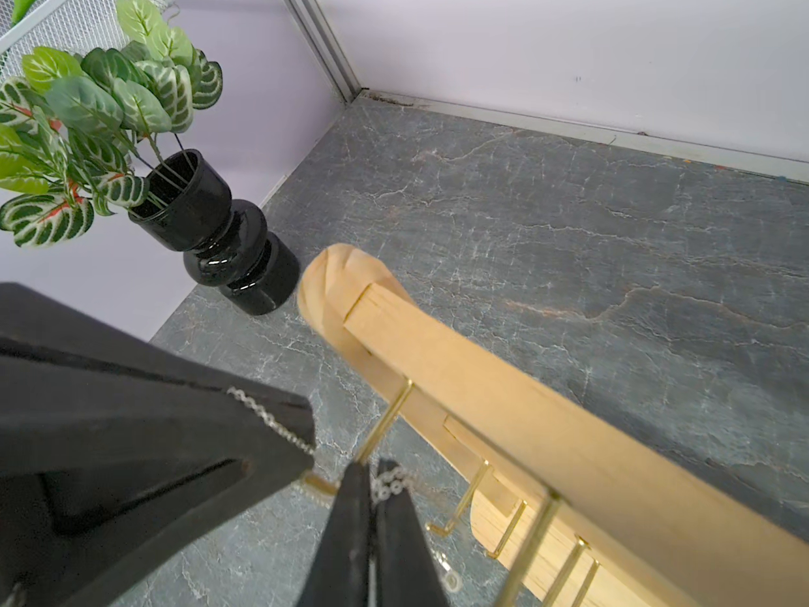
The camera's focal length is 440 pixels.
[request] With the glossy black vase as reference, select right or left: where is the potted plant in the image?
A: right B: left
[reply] B: left
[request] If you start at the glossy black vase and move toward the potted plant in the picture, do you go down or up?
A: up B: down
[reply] A: up
